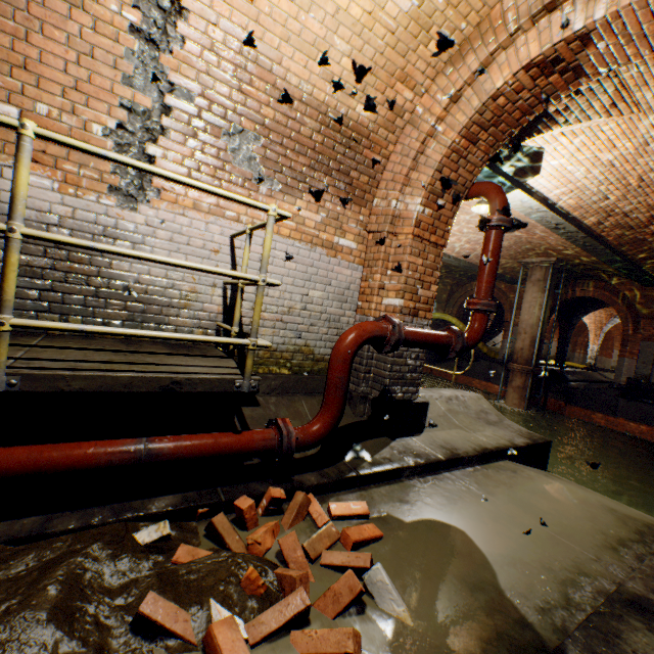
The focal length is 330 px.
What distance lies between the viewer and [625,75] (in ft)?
13.0

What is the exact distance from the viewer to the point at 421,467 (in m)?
3.50

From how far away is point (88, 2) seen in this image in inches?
99.1

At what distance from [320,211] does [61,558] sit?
3.77 meters

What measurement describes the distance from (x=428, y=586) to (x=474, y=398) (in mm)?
4545

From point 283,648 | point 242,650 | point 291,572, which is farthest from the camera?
point 291,572

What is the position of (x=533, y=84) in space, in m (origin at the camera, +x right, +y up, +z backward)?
(2.07, 2.42, -3.26)

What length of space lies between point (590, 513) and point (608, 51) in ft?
14.1

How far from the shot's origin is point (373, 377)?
434 centimetres

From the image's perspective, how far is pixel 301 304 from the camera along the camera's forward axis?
414cm

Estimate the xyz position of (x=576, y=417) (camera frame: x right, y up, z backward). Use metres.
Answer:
(9.89, -3.58, -12.94)

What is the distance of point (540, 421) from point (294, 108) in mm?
15710

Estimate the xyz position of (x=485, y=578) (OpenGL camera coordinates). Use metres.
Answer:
(1.04, -1.64, -2.13)

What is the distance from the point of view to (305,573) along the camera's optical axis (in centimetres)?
177

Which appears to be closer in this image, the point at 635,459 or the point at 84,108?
the point at 84,108

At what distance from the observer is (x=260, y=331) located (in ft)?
12.7

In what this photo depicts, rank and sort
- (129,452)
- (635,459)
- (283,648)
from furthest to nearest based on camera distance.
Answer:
(635,459) > (129,452) > (283,648)

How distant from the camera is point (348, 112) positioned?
3.73 m

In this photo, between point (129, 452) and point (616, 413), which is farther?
point (616, 413)

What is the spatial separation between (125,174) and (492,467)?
199 inches

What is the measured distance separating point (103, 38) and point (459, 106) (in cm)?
341

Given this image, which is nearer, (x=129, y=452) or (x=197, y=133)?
(x=129, y=452)

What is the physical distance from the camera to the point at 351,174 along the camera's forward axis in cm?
412
